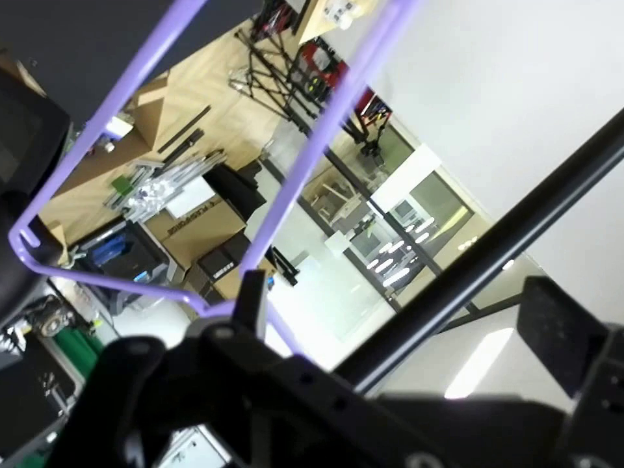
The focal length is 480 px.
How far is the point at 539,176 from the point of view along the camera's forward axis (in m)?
2.108

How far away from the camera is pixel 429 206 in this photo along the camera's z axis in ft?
14.744

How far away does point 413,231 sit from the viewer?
453.8 centimetres

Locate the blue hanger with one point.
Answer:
(304, 162)

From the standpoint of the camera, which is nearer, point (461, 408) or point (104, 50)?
point (461, 408)

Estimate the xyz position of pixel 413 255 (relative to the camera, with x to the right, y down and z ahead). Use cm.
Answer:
(97.9, 21.2, 463.7)

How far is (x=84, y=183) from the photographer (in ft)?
7.411

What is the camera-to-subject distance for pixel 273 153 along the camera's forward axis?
193.34 inches

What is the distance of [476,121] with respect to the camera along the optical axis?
217.0cm

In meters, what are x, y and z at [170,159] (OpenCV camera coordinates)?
(-1.049, -0.552, 3.528)

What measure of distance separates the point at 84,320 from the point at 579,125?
80.57 inches

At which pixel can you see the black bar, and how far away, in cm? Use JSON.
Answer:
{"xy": [506, 237], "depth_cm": 27.0}

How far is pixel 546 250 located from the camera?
7.527 feet

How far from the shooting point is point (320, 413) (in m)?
0.082

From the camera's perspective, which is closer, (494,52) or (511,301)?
(494,52)

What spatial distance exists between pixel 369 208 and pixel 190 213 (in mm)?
1678

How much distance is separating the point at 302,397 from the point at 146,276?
3.923m

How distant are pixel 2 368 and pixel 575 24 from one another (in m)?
2.733

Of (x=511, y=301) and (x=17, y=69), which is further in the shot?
(x=511, y=301)
